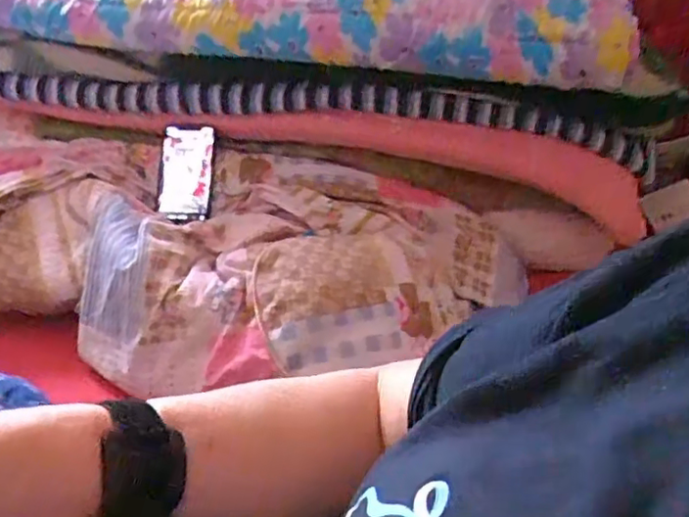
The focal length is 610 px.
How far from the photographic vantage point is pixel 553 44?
61.6 cm

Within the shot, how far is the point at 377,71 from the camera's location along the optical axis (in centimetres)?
69.8

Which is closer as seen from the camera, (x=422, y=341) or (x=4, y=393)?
(x=4, y=393)

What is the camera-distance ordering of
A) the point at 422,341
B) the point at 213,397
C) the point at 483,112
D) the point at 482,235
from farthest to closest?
the point at 482,235 → the point at 483,112 → the point at 422,341 → the point at 213,397

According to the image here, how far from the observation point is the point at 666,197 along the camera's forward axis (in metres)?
0.75

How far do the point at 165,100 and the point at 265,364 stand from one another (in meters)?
0.39

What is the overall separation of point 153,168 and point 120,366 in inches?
11.16

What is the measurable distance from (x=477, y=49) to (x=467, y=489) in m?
0.54

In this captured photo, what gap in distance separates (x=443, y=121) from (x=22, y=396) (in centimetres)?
51.9

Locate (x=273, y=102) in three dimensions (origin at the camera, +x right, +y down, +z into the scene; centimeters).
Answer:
(-8.8, -19.5, 76.5)

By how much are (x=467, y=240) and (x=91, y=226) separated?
459 millimetres

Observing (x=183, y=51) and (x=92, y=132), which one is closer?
(x=183, y=51)

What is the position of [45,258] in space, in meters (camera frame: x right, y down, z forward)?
(-0.347, -0.001, 0.732)

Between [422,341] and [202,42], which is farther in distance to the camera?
[202,42]

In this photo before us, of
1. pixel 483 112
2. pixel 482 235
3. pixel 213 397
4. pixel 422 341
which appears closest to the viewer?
pixel 213 397

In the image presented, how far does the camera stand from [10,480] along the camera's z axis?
244 millimetres

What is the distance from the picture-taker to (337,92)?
741 millimetres

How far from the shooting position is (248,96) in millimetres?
765

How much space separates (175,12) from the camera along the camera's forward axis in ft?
2.31

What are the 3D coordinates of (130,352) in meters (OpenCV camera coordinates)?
(-0.228, 0.100, 0.666)

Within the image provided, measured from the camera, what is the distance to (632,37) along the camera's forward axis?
632 millimetres

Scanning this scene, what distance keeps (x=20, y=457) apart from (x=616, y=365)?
230 millimetres

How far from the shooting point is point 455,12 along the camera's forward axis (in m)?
0.65
